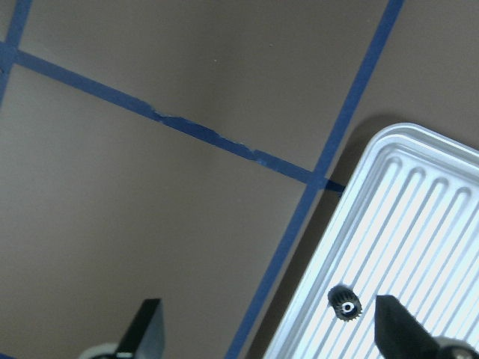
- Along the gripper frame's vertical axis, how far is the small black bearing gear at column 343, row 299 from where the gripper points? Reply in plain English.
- It's 4.3 centimetres down.
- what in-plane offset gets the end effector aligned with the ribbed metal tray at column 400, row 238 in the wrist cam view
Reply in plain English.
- Roughly 11.0 centimetres right and 0.3 centimetres up.
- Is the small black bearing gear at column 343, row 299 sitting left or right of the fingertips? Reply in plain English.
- Right!
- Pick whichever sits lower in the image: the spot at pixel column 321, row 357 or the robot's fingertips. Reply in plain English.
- The spot at pixel column 321, row 357 is lower in the image.
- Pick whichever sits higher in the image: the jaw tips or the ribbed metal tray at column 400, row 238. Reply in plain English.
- In the image, the ribbed metal tray at column 400, row 238 appears higher than the jaw tips.
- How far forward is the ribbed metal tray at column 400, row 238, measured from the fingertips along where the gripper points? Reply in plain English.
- Roughly 10.7 centimetres ahead of the tips.
